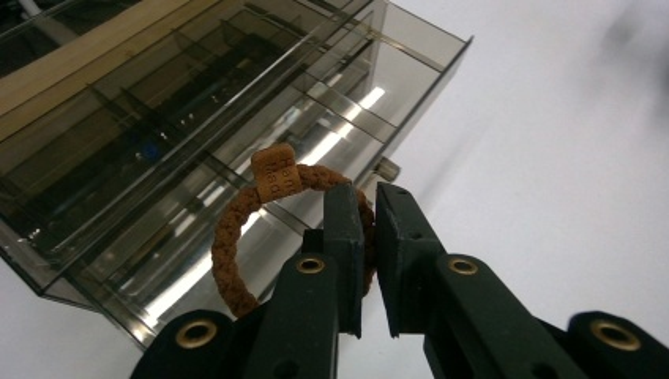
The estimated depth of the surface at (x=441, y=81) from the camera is 0.19 meters.
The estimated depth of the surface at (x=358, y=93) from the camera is 0.28 meters.
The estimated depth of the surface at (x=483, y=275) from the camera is 0.07 meters.
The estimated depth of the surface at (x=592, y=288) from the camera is 0.24 meters.
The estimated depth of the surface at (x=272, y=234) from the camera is 0.24 meters.
